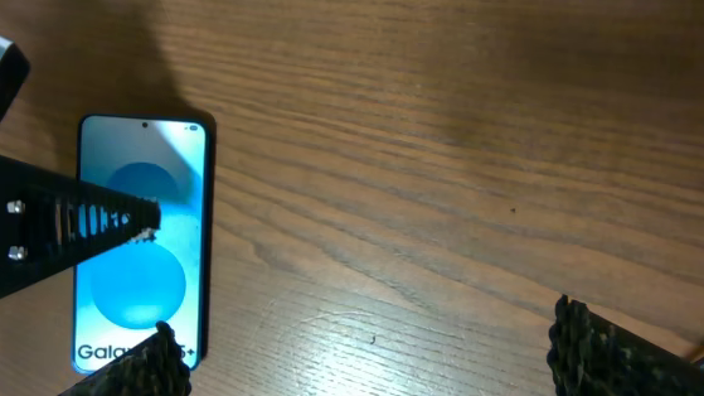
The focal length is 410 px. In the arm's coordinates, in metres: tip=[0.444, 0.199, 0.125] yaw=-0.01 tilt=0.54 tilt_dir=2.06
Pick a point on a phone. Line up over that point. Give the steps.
Phone: at (144, 154)
Going straight down, the gripper lands at: (422, 282)
Gap right in the image ≈ -0.166 m
Gap up in the image ≈ 0.072 m
Image right, in the arm's axes = (cos(yaw), sin(yaw)) = (cos(-0.01), sin(-0.01)) = (1.000, -0.010)
Image up, in the arm's axes = (-sin(yaw), cos(yaw)) = (0.010, 1.000)
Move = gap right × image right + gap up × image up = -0.166 × (1.000, -0.010) + 0.072 × (0.010, 1.000) = (-0.165, 0.074) m
Goal = tip + move = (0.444, 0.199) + (-0.165, 0.074) = (0.279, 0.273) m
Distance to move = √((-0.165)² + 0.074²) = 0.181 m
Lined up already (within 0.02 m)? 0.181 ≥ 0.02, so no
